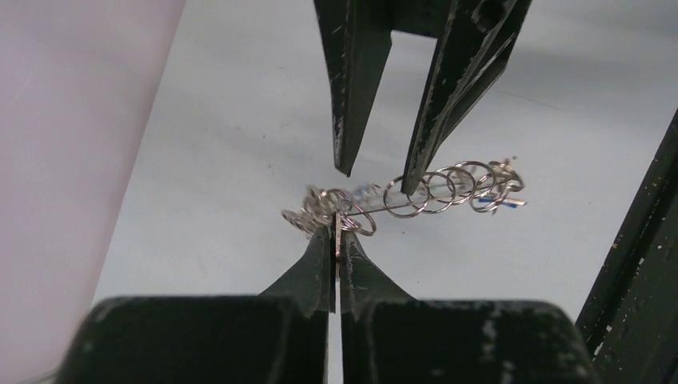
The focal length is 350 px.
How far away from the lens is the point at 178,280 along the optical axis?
22.63 inches

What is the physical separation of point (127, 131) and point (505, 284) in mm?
641

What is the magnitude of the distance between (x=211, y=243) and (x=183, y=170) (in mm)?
135

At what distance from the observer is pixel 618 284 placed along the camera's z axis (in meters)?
0.355

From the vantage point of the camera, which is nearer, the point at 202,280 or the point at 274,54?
the point at 274,54

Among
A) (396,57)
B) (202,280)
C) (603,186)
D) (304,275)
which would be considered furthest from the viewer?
(202,280)

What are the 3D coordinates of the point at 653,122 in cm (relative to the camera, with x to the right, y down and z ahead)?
(32.0, -7.2, 35.0)

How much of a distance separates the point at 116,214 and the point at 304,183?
40.1 cm

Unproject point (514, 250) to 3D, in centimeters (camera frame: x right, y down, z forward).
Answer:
(19.8, 6.7, 39.2)

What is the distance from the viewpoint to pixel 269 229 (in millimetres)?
513

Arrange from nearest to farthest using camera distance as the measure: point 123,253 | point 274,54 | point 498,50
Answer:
point 498,50, point 274,54, point 123,253

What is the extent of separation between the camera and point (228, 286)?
0.537 m

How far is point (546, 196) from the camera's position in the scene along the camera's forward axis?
1.254 feet

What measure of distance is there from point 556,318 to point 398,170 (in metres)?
0.416

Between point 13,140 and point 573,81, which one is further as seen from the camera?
point 13,140

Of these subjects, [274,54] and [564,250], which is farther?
[274,54]

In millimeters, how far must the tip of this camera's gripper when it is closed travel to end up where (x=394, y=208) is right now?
303

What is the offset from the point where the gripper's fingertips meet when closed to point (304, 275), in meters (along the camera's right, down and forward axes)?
(-0.008, 0.003, -0.057)

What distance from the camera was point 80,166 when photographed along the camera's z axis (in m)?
0.556

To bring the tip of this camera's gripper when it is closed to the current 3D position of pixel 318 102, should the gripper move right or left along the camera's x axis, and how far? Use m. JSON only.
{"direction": "left", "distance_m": 0.031}

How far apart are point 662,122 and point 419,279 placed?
0.994 feet

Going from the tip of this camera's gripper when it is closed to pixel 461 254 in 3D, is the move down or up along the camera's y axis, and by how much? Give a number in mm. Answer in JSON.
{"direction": "down", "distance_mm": 55}

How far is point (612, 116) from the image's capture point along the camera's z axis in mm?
362

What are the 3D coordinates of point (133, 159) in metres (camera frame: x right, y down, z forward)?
(-0.384, -0.061, 0.629)

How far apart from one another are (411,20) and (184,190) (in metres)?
0.518

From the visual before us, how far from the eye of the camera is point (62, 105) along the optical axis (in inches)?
19.78

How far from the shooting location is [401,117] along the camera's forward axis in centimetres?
44.5
